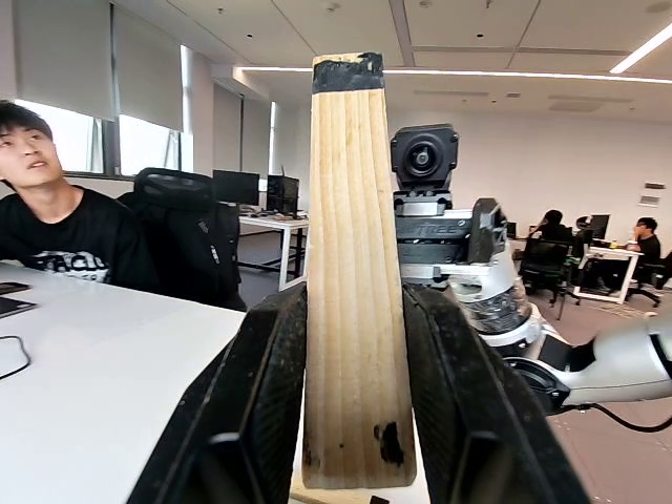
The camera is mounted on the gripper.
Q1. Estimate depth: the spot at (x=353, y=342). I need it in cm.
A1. 8.6 cm

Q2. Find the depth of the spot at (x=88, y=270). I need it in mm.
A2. 950 mm

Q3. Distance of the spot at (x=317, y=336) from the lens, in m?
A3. 0.087 m

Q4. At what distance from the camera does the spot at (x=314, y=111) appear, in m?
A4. 0.112 m

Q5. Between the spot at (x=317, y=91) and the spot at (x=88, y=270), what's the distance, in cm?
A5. 113.0 cm

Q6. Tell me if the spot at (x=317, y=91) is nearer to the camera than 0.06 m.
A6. No

